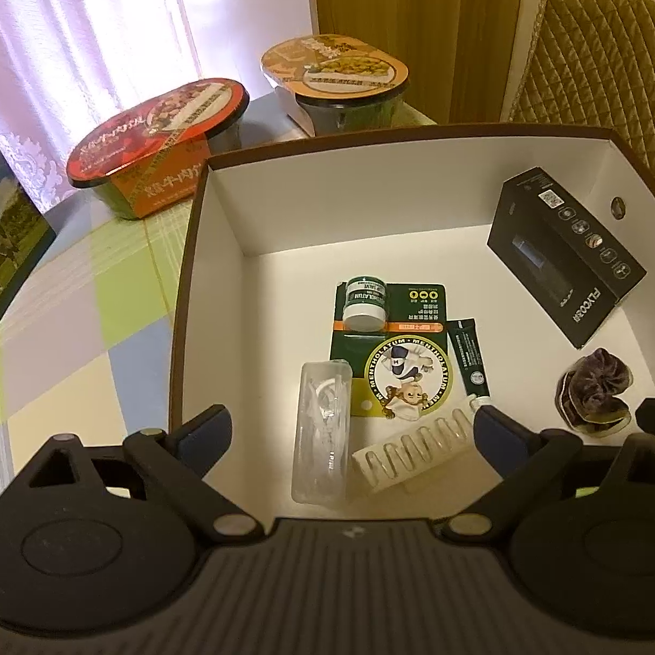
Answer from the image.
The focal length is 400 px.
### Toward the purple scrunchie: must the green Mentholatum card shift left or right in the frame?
right

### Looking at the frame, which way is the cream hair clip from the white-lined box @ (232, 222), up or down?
down

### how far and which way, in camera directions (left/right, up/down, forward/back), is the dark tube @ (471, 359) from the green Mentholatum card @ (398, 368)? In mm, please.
55 to the right / 6 up / 4 back

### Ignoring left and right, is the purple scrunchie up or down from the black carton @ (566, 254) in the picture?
down

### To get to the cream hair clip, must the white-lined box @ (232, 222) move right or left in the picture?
right

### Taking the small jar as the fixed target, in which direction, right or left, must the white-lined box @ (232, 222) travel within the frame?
right

